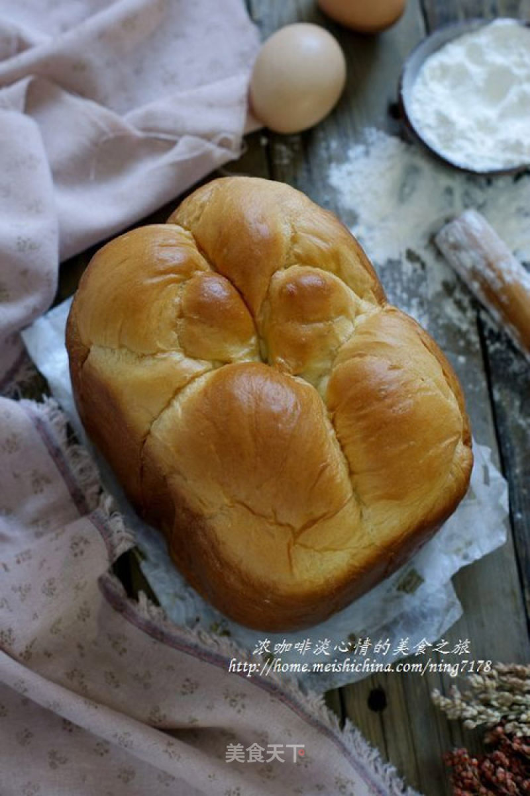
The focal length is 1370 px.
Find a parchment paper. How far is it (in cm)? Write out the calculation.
Pixel: (370, 615)
Edge pixels: (23, 337), (454, 619)
Apparent span = sqrt((454 - 23)^2 + (619 - 337)^2) = 515 px
Actual span: about 25.2 cm
Distance = focal length * actual span / apparent span = 1370 * 25.2 / 515 = 67.0 cm
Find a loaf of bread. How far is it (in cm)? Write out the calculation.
Pixel: (267, 403)
Edge pixels: (163, 224), (373, 584)
Apparent span = sqrt((373 - 163)^2 + (584 - 224)^2) = 417 px
Actual span: about 18.2 cm
Distance = focal length * actual span / apparent span = 1370 * 18.2 / 417 = 59.8 cm
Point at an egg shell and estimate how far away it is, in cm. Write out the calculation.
Pixel: (297, 78)
Edge pixels: (273, 130), (320, 27)
Apparent span = sqrt((320 - 273)^2 + (130 - 27)^2) = 113 px
Actual span: about 5.7 cm
Distance = focal length * actual span / apparent span = 1370 * 5.7 / 113 = 69.1 cm
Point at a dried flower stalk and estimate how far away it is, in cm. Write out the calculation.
Pixel: (491, 699)
Edge pixels: (435, 704), (529, 696)
Apparent span = sqrt((529 - 435)^2 + (704 - 696)^2) = 94 px
Actual span: about 4.5 cm
Distance = focal length * actual span / apparent span = 1370 * 4.5 / 94 = 65.6 cm
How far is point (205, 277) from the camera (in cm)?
60.0
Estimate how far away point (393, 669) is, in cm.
67.3
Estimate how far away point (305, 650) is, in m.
0.658
